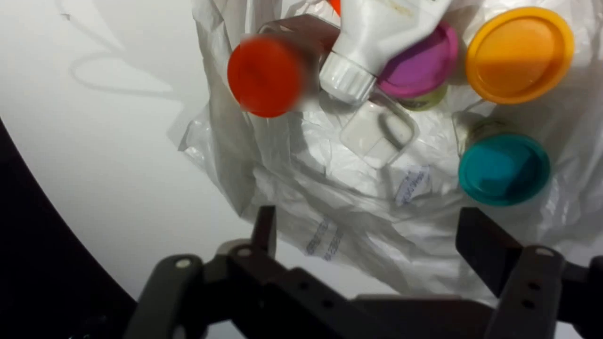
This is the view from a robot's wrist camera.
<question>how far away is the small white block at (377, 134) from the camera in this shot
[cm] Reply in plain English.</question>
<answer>The z-distance from the camera to the small white block at (377, 134) is 28 cm.</answer>
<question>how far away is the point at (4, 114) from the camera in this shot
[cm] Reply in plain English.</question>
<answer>The z-distance from the camera to the point at (4, 114) is 47 cm.</answer>
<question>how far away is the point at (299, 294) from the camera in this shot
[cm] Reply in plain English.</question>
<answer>The z-distance from the camera to the point at (299, 294) is 9 cm.</answer>
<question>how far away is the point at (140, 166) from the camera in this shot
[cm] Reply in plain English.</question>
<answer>The z-distance from the camera to the point at (140, 166) is 43 cm.</answer>
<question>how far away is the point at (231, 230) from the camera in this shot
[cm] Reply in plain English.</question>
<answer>The z-distance from the camera to the point at (231, 230) is 43 cm.</answer>
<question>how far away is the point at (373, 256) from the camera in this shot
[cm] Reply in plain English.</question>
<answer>The z-distance from the camera to the point at (373, 256) is 29 cm.</answer>
